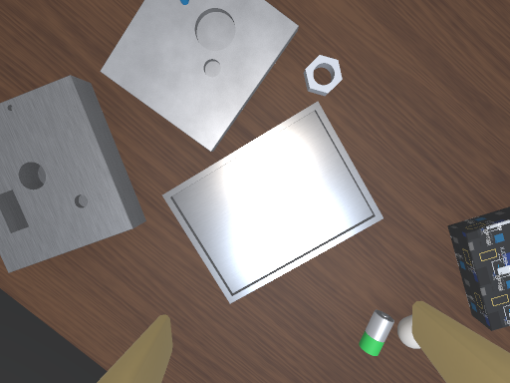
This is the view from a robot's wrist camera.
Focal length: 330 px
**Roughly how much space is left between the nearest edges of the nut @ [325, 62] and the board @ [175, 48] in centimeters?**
3 centimeters

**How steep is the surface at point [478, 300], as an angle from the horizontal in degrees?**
89 degrees

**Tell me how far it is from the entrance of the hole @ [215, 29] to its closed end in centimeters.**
1 centimeter

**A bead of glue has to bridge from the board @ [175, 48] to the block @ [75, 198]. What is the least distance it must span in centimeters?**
2 centimeters

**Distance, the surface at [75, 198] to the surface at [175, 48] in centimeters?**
21 centimeters

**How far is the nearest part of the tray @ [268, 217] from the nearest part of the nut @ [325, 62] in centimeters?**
1 centimeter

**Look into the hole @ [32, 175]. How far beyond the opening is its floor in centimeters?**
3 centimeters

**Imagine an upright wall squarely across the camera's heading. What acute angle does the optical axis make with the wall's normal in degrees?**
83 degrees

